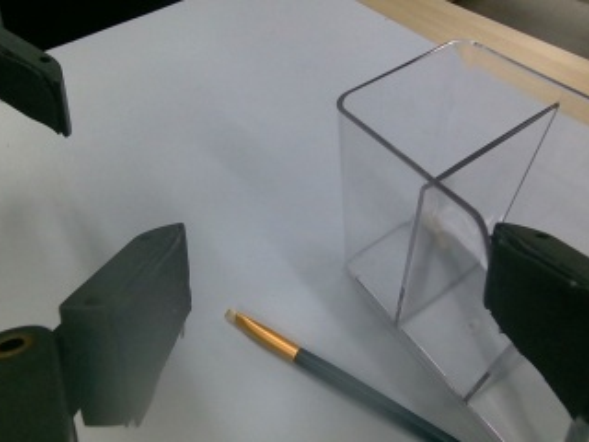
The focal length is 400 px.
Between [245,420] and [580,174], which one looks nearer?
[580,174]

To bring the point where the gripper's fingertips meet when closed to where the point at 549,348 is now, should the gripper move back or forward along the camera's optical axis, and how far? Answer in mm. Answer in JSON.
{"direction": "back", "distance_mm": 42}

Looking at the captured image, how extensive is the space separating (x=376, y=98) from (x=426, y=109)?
1.20 inches

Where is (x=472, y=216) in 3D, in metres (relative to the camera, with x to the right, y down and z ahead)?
(0.044, -0.001, 0.098)

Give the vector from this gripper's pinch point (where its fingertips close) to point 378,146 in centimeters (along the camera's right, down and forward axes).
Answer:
(1.4, -2.9, 0.7)

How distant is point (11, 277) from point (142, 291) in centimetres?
21.4

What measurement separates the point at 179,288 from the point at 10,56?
105mm

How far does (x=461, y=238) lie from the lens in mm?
106

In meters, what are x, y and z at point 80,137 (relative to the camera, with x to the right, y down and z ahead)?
(-0.162, -0.063, 0.304)

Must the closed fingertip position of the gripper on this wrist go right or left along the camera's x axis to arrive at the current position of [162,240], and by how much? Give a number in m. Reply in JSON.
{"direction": "left", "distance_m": 0.037}

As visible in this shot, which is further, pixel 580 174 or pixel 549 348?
pixel 580 174

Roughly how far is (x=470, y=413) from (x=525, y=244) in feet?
0.370

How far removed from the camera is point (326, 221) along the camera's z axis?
22.8 cm

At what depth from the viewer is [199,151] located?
10.93 inches

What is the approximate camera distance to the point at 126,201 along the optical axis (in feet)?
0.840

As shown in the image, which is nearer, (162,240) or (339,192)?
(162,240)

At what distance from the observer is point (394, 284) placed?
16.2cm

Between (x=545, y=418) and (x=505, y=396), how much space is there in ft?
0.051

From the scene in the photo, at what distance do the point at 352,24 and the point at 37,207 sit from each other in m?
0.296

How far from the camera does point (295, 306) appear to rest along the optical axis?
0.198 m

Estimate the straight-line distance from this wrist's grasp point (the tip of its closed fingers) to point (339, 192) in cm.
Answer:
13.2

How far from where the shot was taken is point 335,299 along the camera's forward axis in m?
0.198

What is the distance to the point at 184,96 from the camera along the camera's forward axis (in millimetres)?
322

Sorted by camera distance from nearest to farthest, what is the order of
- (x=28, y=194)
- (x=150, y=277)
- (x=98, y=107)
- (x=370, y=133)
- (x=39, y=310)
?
(x=150, y=277) < (x=370, y=133) < (x=39, y=310) < (x=28, y=194) < (x=98, y=107)

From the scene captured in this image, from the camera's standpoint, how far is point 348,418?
16.4 centimetres

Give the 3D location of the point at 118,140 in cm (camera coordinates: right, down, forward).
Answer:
(-12.9, -5.9, 29.6)

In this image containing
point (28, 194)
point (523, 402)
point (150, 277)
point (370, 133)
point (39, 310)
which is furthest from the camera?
point (28, 194)
